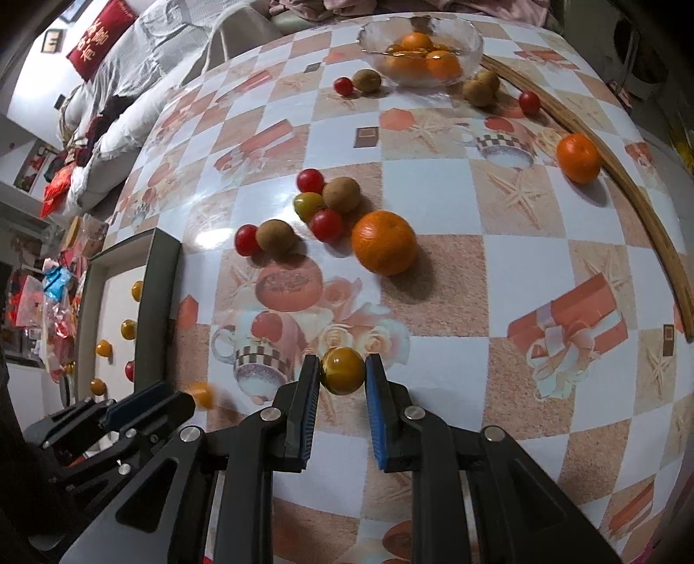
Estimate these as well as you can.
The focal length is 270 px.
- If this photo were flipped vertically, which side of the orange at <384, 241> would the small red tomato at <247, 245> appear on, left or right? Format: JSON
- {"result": "left"}
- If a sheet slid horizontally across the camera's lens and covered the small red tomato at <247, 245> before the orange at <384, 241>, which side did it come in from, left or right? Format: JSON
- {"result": "left"}
